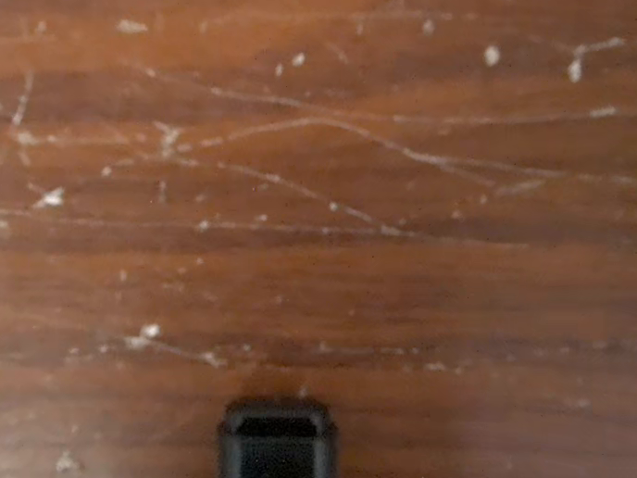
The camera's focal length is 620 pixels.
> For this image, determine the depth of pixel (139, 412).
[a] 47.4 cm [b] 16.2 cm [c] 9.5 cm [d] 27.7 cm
c
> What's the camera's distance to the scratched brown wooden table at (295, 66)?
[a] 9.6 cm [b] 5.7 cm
a
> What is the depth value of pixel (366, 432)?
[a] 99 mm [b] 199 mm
a
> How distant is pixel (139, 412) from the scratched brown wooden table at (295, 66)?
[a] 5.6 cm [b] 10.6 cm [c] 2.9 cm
a
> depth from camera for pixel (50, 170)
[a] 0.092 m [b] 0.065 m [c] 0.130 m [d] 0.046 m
a
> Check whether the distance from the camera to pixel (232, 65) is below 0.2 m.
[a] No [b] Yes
b
